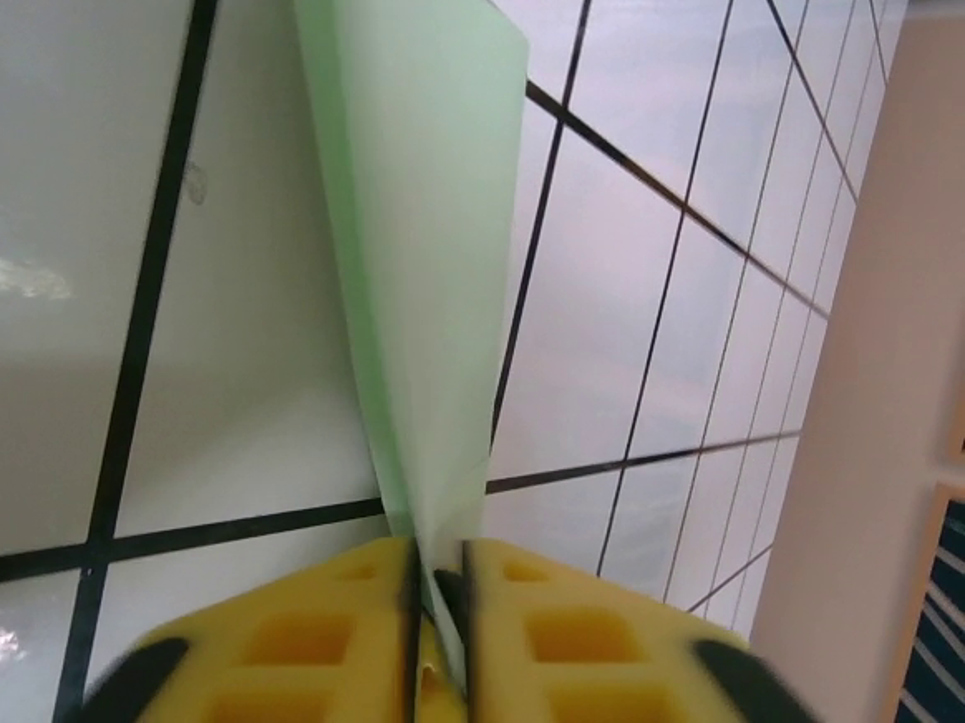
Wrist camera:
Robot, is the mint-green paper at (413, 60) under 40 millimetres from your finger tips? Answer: nope
